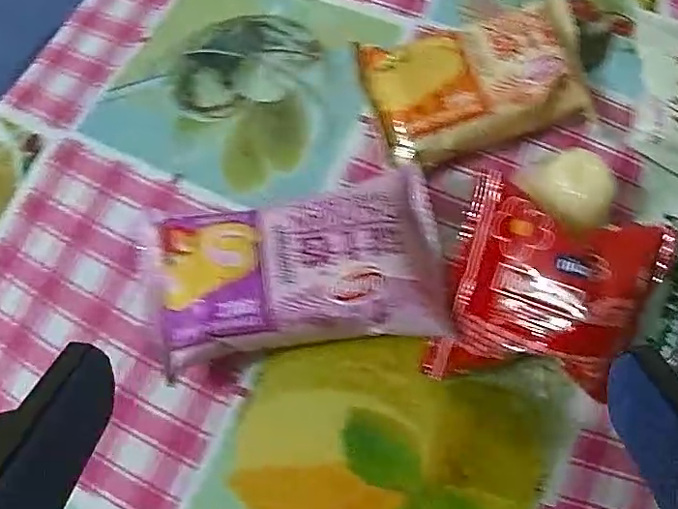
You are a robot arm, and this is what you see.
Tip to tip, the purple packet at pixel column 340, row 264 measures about 9.7 cm.
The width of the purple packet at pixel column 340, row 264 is 4.6 cm.
